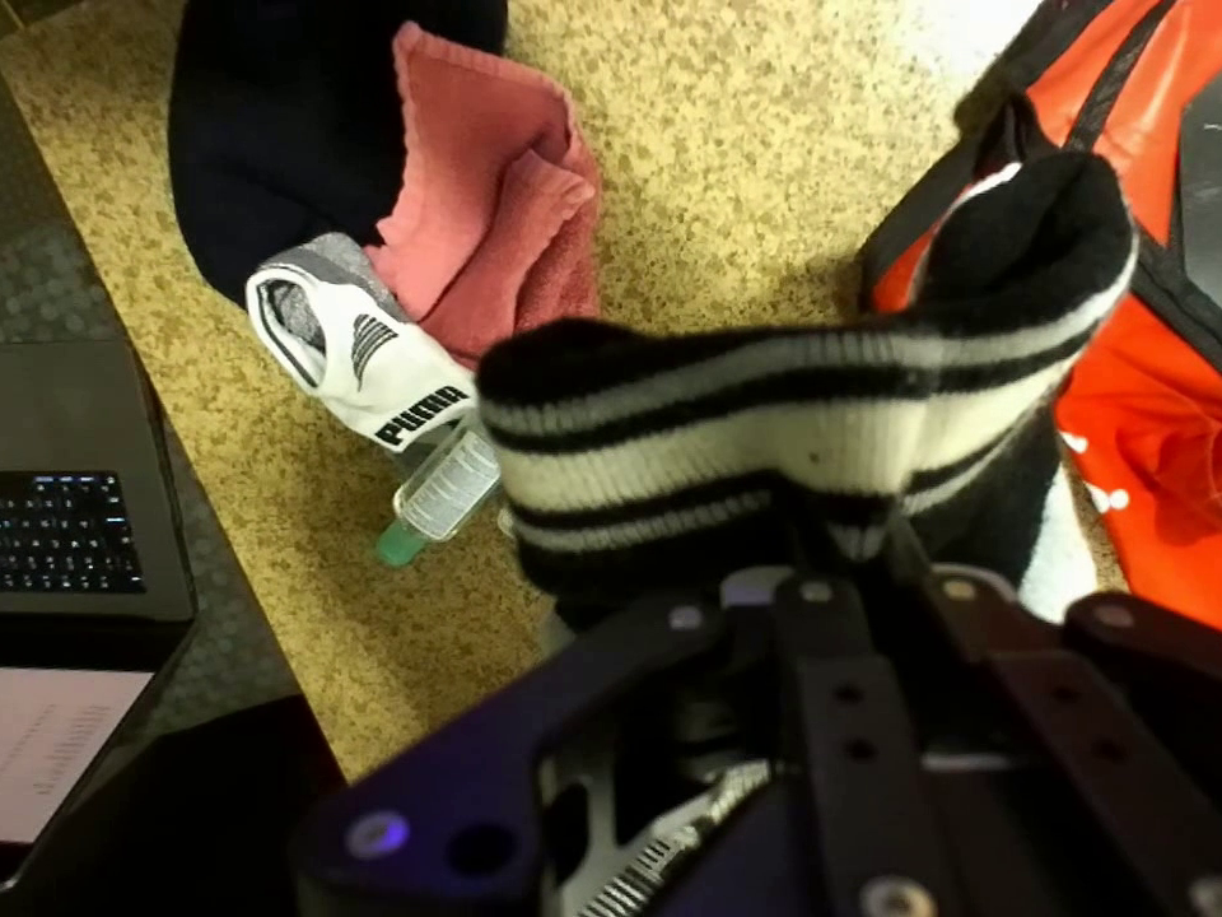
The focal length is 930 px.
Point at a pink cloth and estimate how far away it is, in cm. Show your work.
Location: (486, 259)
Endpoints: (470, 366), (511, 61)
Span in pixels = sqrt((511 - 470)^2 + (366 - 61)^2) = 308 px
Actual span: about 14.9 cm
Distance = focal length * actual span / span in pixels = 930 * 14.9 / 308 = 45.0 cm
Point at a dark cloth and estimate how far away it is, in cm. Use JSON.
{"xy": [283, 119], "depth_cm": 41.8}
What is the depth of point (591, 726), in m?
0.102
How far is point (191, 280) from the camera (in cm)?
53.7
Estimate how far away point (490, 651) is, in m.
0.587
